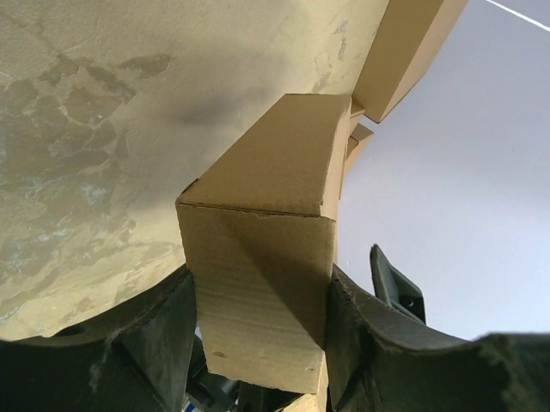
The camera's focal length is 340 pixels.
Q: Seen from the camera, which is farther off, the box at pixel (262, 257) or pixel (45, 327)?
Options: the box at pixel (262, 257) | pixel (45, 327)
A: pixel (45, 327)
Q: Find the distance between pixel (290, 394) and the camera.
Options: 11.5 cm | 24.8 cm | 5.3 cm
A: 24.8 cm
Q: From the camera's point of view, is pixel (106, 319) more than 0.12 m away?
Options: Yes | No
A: No
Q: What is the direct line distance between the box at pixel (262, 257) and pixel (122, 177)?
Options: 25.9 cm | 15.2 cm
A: 15.2 cm
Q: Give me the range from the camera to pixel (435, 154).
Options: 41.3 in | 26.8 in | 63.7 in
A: 26.8 in
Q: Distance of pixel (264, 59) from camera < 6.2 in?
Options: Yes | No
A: No
